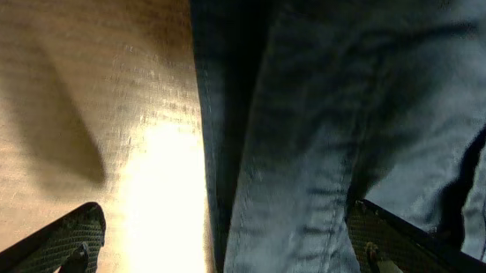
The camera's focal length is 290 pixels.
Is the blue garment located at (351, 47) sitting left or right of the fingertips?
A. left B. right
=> B
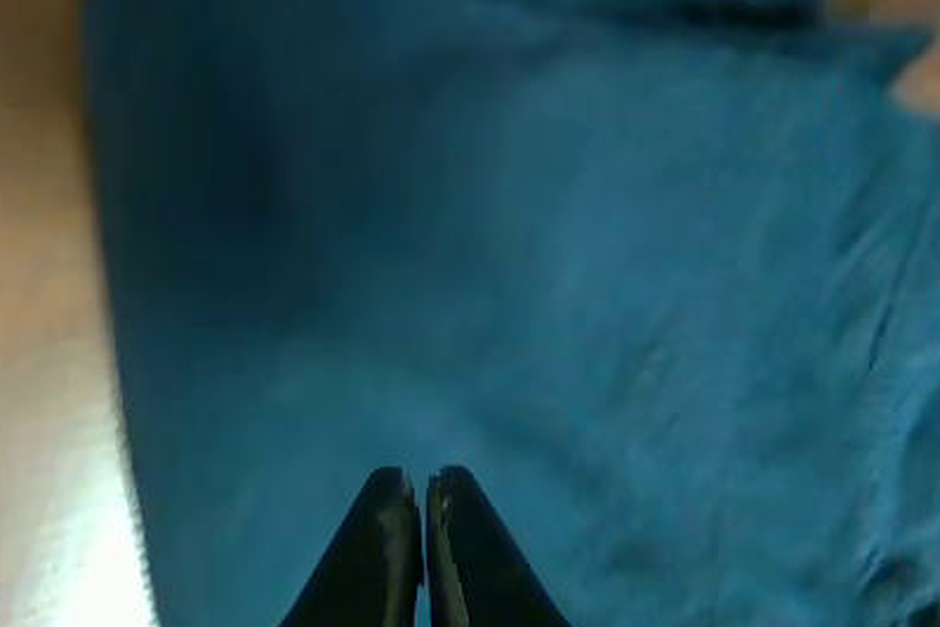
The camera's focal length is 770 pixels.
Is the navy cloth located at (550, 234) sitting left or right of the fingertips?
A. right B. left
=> A
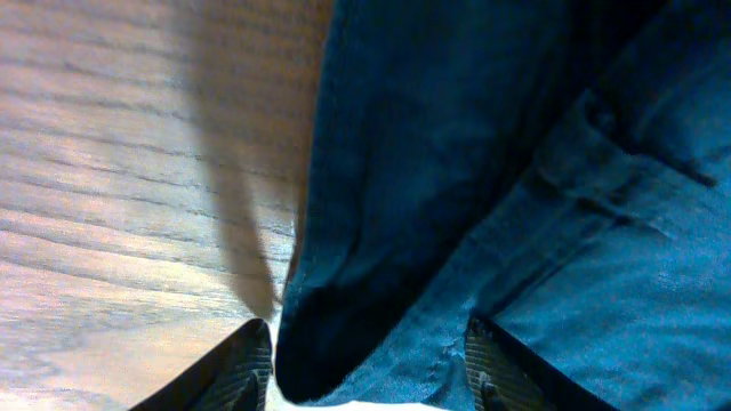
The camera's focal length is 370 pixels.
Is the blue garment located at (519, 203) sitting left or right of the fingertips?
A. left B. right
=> B
